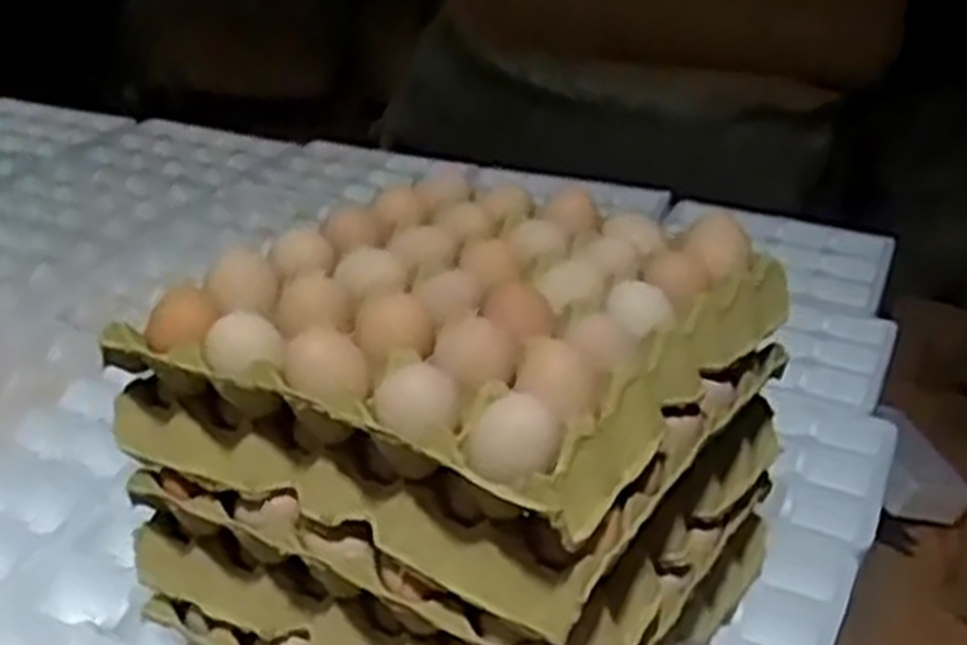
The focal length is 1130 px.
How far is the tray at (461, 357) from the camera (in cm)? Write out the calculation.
Endpoints: (142, 340), (785, 275)
Actual span ≈ 35.6 cm
Span in pixels = √((785 − 142)² + (340 − 275)²) = 646 px
Depth = focal length × actual span ÷ span in pixels = 1130 × 35.6 ÷ 646 = 62.3 cm
